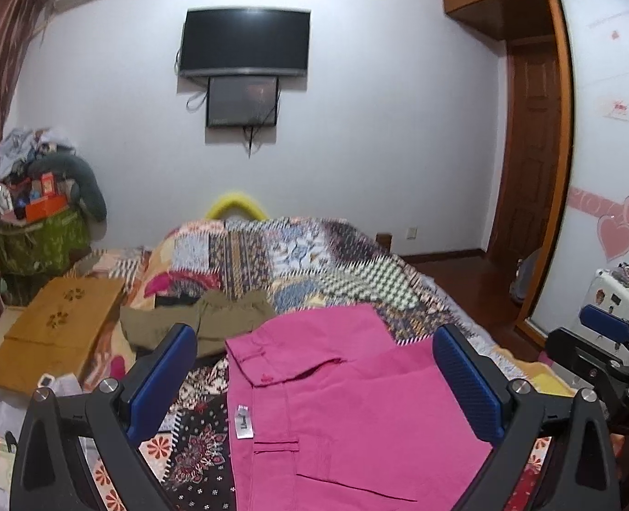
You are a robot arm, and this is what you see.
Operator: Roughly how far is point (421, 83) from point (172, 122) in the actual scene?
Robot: About 165.7 centimetres apart.
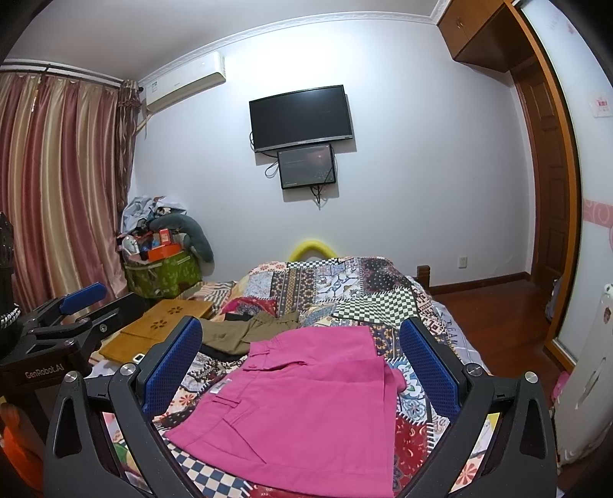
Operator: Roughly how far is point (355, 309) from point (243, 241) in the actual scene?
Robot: About 141.7 centimetres apart.
